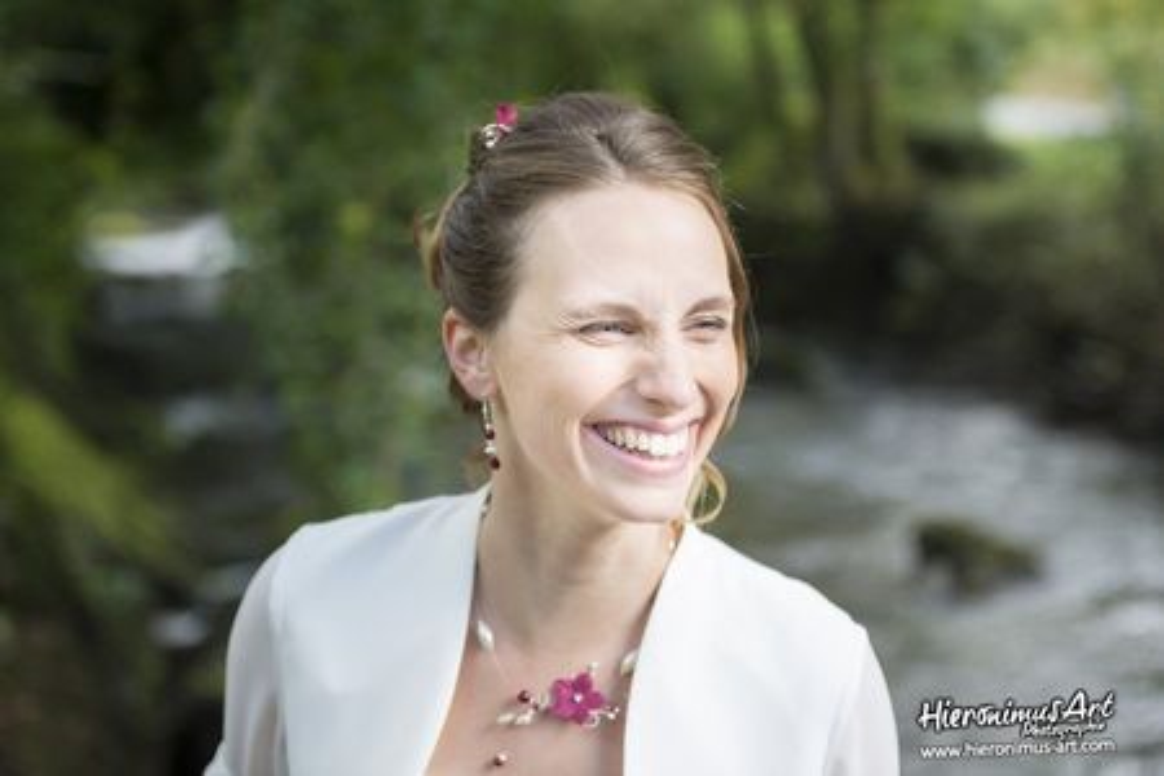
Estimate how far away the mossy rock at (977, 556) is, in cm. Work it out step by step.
Edge pixels: (914, 527), (1038, 576)
True span ≈ 18.7 cm
Apparent span = √((1038 − 914)² + (576 − 527)²) = 133 px
Focal length ≈ 3600 px
Distance = focal length × true span / apparent span = 3600 × 18.7 / 133 = 506.2 cm
